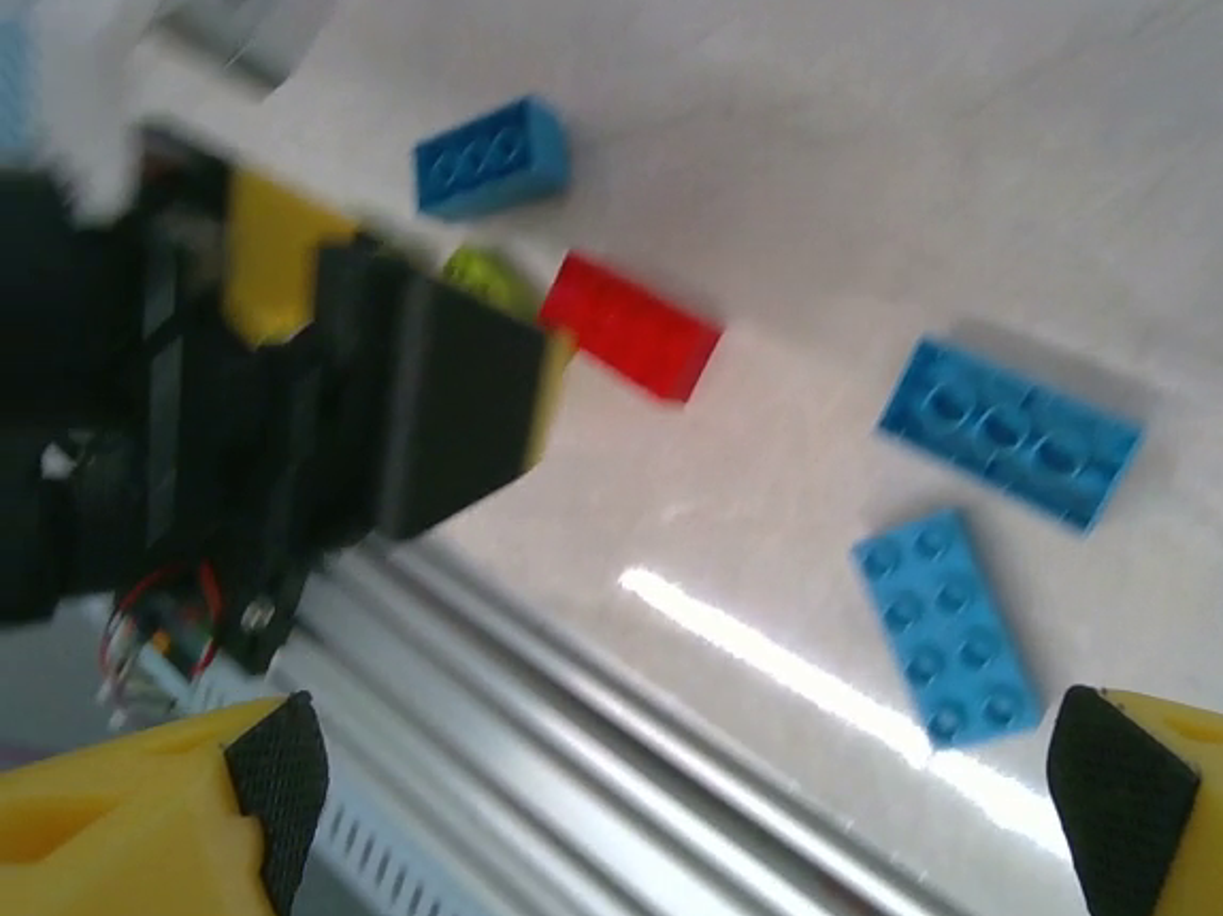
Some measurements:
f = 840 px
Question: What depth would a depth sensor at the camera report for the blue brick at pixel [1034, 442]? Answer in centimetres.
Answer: I'd say 22.7 cm.

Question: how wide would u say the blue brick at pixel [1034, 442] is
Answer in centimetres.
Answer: I'd estimate 3.0 cm.

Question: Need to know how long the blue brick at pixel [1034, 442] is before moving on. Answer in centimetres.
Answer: 6.2 cm.

